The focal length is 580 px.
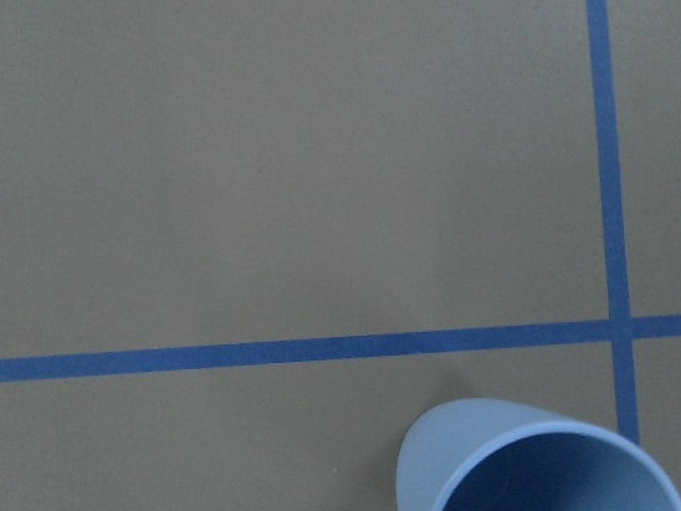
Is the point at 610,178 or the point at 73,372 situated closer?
the point at 73,372

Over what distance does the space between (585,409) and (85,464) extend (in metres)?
0.227

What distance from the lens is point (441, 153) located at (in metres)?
0.269

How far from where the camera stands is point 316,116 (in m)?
0.266

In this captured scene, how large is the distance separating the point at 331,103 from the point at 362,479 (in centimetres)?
17.1

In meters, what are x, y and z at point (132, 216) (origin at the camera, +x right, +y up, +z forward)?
(-0.093, 0.017, 0.258)

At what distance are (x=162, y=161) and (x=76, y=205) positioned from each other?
4.3 cm

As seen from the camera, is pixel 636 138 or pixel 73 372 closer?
pixel 73 372

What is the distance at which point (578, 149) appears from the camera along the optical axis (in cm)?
27.4

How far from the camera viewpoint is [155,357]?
0.836ft

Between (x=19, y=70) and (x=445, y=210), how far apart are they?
0.201 meters

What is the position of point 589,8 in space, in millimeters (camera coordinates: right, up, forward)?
(118, 117, 279)

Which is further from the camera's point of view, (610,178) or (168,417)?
(610,178)

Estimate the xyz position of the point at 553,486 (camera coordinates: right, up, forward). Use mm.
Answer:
(84, -91, 226)

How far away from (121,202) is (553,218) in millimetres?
198

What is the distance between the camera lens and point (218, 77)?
0.867 feet

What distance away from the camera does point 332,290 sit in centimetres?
26.2

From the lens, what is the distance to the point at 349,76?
0.881 feet

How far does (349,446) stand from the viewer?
25.8cm

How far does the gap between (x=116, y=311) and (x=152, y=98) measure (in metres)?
0.097

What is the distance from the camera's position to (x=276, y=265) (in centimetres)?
26.1
